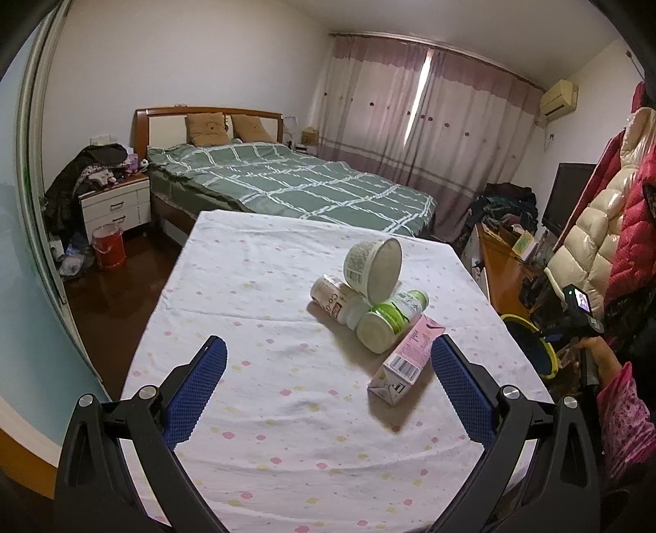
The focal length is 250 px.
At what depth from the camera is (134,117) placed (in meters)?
1.35

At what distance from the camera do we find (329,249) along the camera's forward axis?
52.2 centimetres

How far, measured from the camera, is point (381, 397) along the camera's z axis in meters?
0.25

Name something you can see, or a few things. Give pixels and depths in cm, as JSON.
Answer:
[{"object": "paper bowl", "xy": [374, 269], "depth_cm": 30.7}, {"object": "dotted tablecloth", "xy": [254, 287], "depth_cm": 37.1}]

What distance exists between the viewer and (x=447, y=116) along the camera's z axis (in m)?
2.48

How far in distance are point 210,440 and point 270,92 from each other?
3400 mm

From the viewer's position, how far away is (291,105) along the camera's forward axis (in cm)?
294.5

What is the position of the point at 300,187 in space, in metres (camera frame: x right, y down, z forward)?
(-0.160, -0.534, 1.556)

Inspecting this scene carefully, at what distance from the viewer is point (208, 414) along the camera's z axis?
0.20 meters

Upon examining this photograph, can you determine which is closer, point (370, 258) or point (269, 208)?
point (370, 258)

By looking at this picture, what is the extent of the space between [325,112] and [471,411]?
3.92 m

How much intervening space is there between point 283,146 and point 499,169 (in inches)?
107.18

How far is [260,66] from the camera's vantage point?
216.4 centimetres

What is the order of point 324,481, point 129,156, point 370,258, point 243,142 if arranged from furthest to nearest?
point 243,142 → point 129,156 → point 370,258 → point 324,481

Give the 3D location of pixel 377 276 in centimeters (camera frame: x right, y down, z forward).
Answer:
(6.6, 0.7, 31.7)

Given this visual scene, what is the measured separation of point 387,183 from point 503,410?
245.2cm

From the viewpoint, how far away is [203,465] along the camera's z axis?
150mm

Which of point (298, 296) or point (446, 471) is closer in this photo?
point (446, 471)
